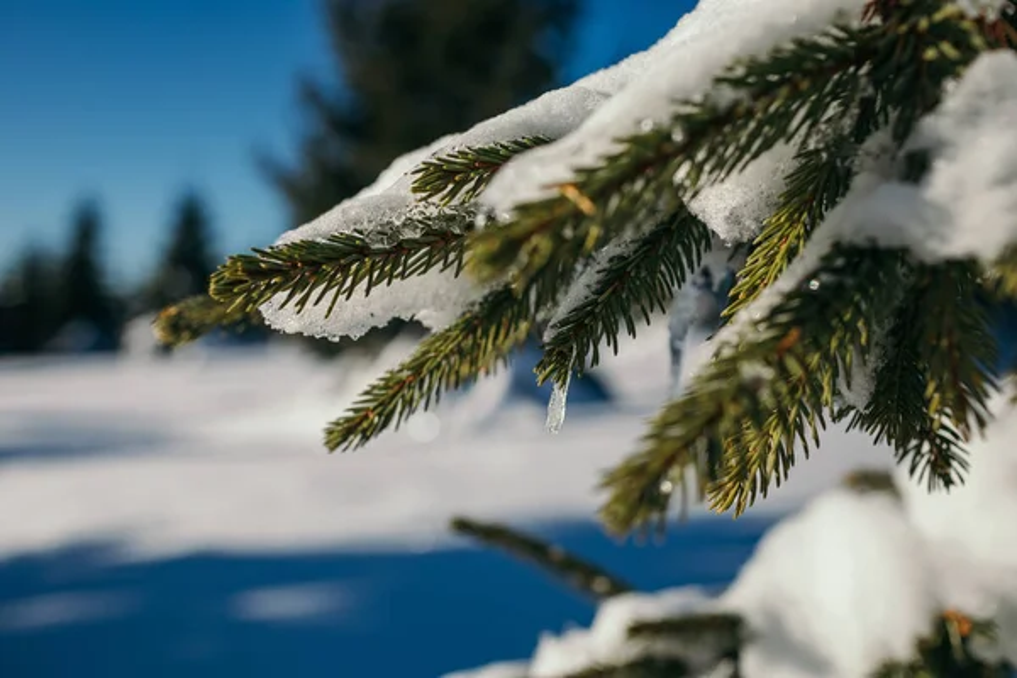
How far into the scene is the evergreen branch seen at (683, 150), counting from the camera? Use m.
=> 0.34
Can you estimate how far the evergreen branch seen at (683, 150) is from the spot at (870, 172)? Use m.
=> 0.08
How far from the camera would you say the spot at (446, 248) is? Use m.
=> 0.45
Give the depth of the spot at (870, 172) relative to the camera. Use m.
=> 0.37
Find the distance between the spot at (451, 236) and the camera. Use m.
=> 0.45
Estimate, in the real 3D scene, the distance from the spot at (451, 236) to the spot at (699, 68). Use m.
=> 0.14
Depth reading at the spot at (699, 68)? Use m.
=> 0.36
